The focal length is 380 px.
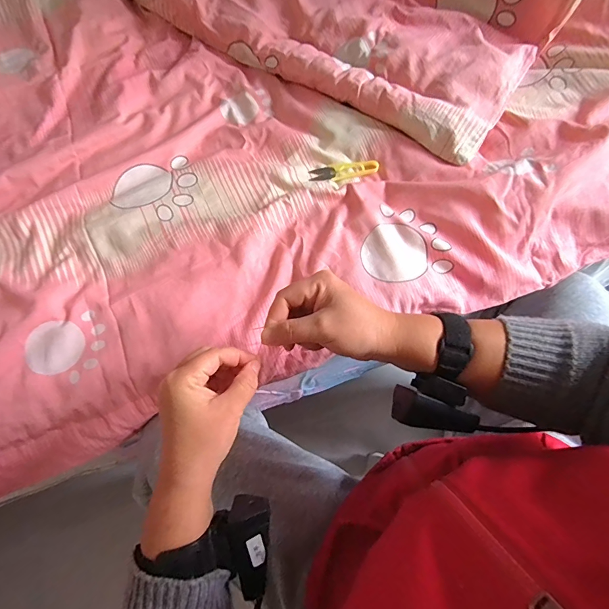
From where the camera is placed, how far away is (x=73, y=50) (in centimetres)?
60.6

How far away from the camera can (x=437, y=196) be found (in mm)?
474

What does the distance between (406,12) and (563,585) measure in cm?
67.5

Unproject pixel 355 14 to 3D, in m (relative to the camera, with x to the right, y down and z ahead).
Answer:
(0.075, -0.427, 0.561)

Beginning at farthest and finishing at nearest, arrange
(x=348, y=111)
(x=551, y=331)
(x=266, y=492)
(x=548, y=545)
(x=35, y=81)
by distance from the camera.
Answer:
(x=35, y=81)
(x=348, y=111)
(x=266, y=492)
(x=551, y=331)
(x=548, y=545)

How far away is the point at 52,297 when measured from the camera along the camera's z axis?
1.454 ft

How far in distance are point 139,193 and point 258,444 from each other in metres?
0.357

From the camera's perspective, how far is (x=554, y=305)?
532 millimetres

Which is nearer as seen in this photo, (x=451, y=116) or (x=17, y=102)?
(x=451, y=116)

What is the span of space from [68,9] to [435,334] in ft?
2.571

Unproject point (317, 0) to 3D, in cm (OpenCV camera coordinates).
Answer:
(2.0, -46.1, 57.9)

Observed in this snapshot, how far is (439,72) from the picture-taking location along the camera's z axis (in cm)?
51.7

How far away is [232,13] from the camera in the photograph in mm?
593

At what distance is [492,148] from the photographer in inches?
19.96

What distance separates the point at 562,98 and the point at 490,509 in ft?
1.882

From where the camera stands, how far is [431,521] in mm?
239

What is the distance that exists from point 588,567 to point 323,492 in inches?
12.82

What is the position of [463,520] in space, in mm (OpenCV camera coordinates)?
(93, 127, 224)

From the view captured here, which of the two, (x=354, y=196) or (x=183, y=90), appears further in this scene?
(x=183, y=90)

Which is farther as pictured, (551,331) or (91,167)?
(91,167)

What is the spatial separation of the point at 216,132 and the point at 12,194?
0.294m

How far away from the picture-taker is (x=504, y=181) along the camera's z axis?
0.460m

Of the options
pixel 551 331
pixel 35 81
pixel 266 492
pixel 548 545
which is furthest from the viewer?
pixel 35 81
